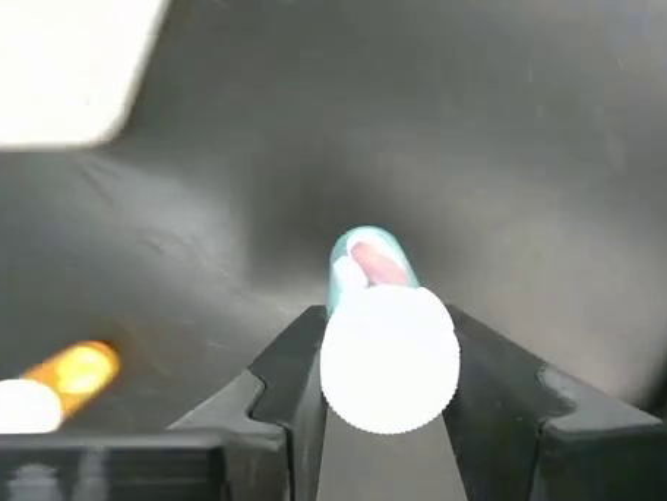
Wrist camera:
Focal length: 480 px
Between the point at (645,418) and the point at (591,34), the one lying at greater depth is the point at (591,34).
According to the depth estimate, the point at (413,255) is 8.9 inches from the camera.
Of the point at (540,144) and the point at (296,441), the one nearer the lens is the point at (296,441).
